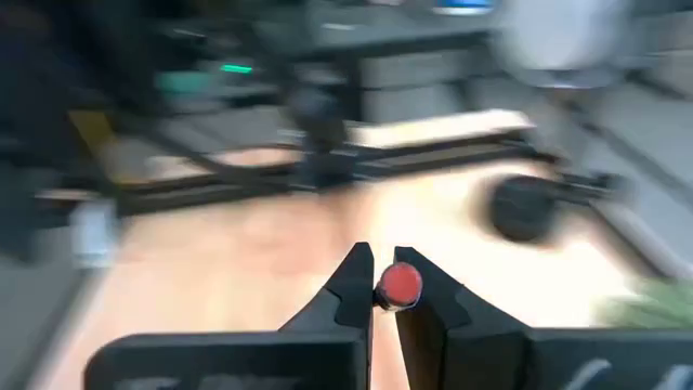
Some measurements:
Prompt: Find the depth of the spot at pixel (565, 79). Answer in inches.
Response: It's about 12.9 inches away.

Prompt: From the camera, how far is the spot at pixel (383, 21), in inches?
Response: Around 34.8 inches.

Prompt: How far back from the lens is the spot at pixel (422, 307), in inches?
Response: Its depth is about 2.8 inches.

Prompt: What depth would a depth sensor at the camera report for the spot at pixel (360, 148), in inches?
Response: I'd say 24.9 inches.

Prompt: Which is at less depth: the spot at pixel (100, 75) or the spot at pixel (18, 349)?
Response: The spot at pixel (18, 349).

